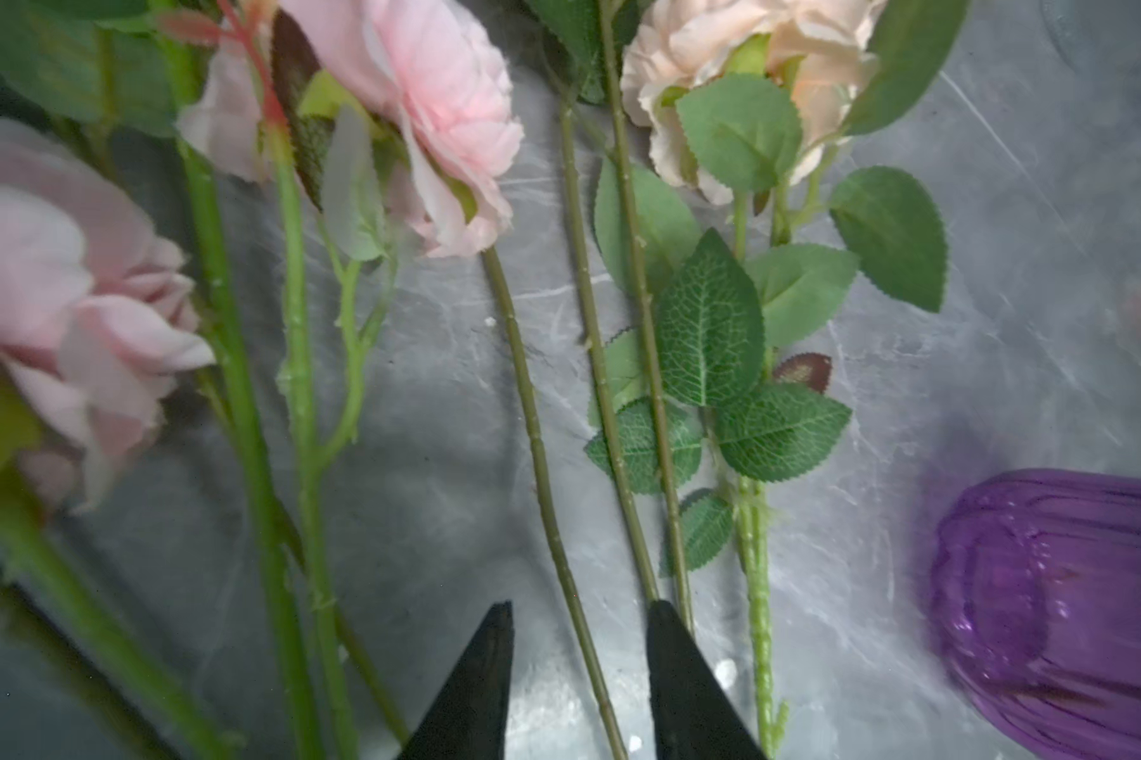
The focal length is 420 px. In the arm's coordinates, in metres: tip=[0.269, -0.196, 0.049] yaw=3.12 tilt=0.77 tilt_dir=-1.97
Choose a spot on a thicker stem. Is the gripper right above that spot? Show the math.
Thicker stem: pixel (564, 109)
Where the gripper would land: (538, 594)
Gap right in the picture ≈ 0.003 m
Gap up in the picture ≈ 0.155 m
Picture right, in the arm's axes = (cos(yaw), sin(yaw)) = (cos(3.12), sin(3.12)) = (-1.000, 0.022)
Picture up, in the arm's axes = (-sin(yaw), cos(yaw)) = (-0.022, -1.000)
Move = gap right × picture right + gap up × picture up = 0.003 × (-1.000, 0.022) + 0.155 × (-0.022, -1.000) = (-0.006, -0.155) m
New position = tip + move = (0.269, -0.196) + (-0.006, -0.155) = (0.263, -0.351) m
Distance to move = √((-0.006)² + (-0.155)²) = 0.155 m
Lined up (within 0.02 m)? 0.155 ≥ 0.02, so no
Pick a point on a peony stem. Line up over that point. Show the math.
Peony stem: pixel (488, 254)
Where the gripper would land: (538, 594)
Gap right in the picture ≈ -0.021 m
Gap up in the picture ≈ 0.098 m
Picture right, in the arm's axes = (cos(yaw), sin(yaw)) = (cos(3.12), sin(3.12)) = (-1.000, 0.022)
Picture up, in the arm's axes = (-sin(yaw), cos(yaw)) = (-0.022, -1.000)
Move = gap right × picture right + gap up × picture up = -0.021 × (-1.000, 0.022) + 0.098 × (-0.022, -1.000) = (0.019, -0.098) m
New position = tip + move = (0.269, -0.196) + (0.019, -0.098) = (0.288, -0.294) m
Distance to move = √(0.019² + (-0.098)²) = 0.100 m
Lined up to begin with (within 0.02 m)? 0.100 ≥ 0.02, so no
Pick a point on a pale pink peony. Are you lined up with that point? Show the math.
Pale pink peony: pixel (99, 320)
Where the gripper would land: (538, 594)
Gap right in the picture ≈ -0.088 m
Gap up in the picture ≈ 0.054 m
Picture right, in the arm's axes = (cos(yaw), sin(yaw)) = (cos(3.12), sin(3.12)) = (-1.000, 0.022)
Picture up, in the arm's axes = (-sin(yaw), cos(yaw)) = (-0.022, -1.000)
Move = gap right × picture right + gap up × picture up = -0.088 × (-1.000, 0.022) + 0.054 × (-0.022, -1.000) = (0.087, -0.056) m
New position = tip + move = (0.269, -0.196) + (0.087, -0.056) = (0.356, -0.252) m
Distance to move = √(0.087² + (-0.056)²) = 0.103 m
Lined up (within 0.02 m)? 0.103 ≥ 0.02, so no
